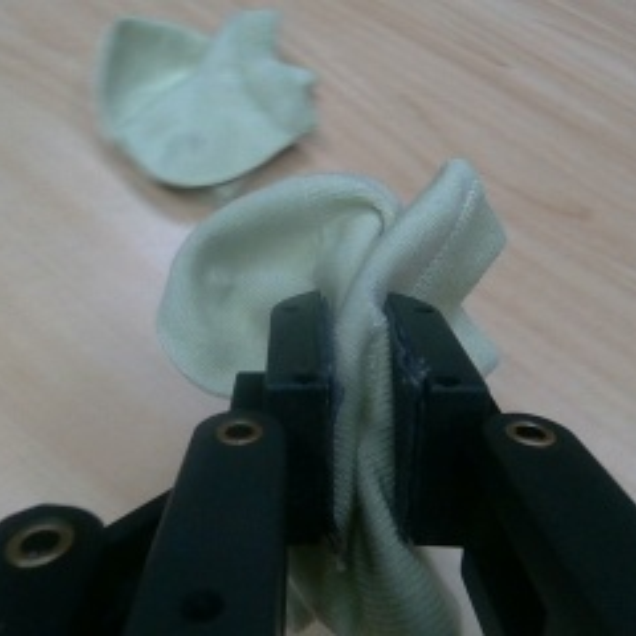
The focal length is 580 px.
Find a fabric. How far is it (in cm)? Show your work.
Pixel: (202, 102)
Opposite edges: (99, 107), (308, 93)
Apparent size = √((308 − 99)² + (107 − 93)²) = 209 px
Actual size ≈ 8.3 cm
Distance from the camera = focal length × actual size / apparent size = 580 × 8.3 / 209 = 23.0 cm
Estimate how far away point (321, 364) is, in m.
0.079
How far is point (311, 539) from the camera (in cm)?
7.9
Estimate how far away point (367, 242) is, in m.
0.107
